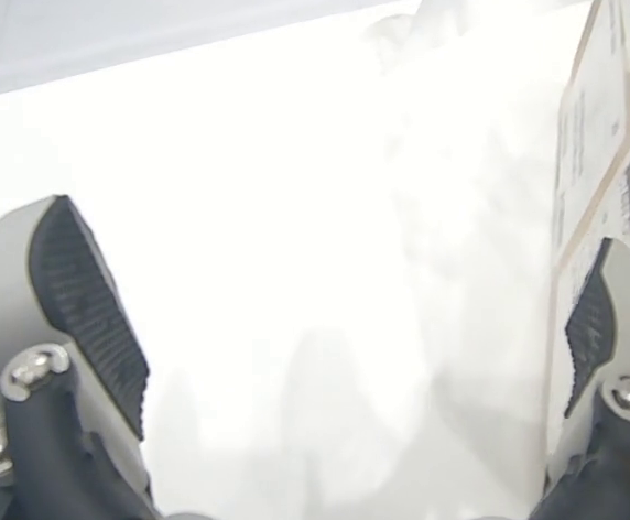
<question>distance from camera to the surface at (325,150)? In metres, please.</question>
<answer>0.299 m.</answer>
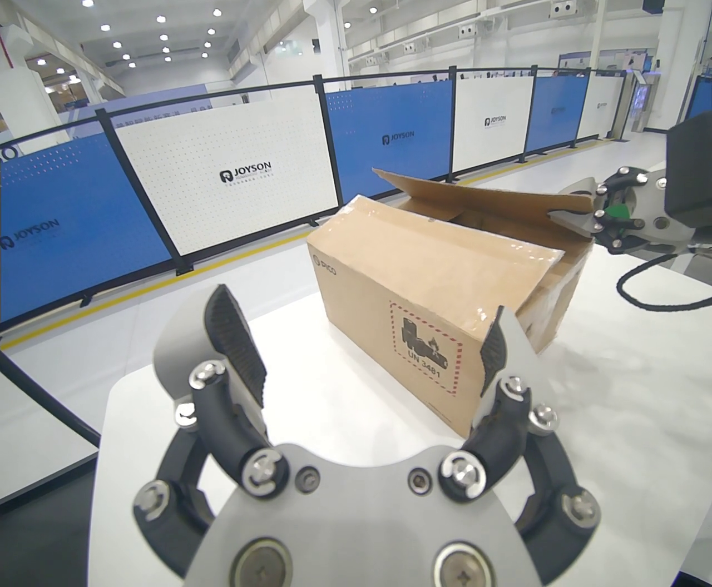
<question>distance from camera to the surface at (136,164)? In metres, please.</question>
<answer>1.737 m.</answer>
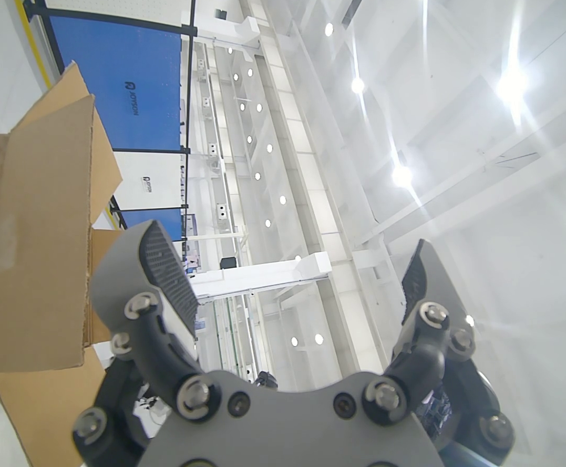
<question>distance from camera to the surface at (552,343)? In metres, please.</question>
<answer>2.623 m.</answer>
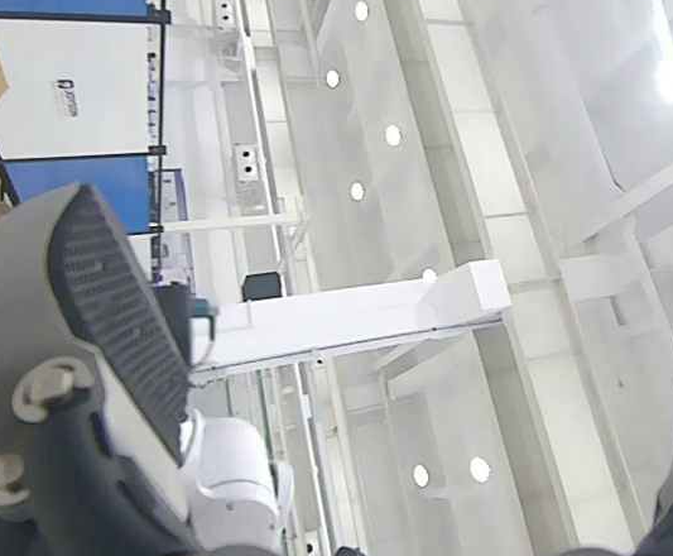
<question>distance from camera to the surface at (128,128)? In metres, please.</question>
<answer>3.807 m.</answer>
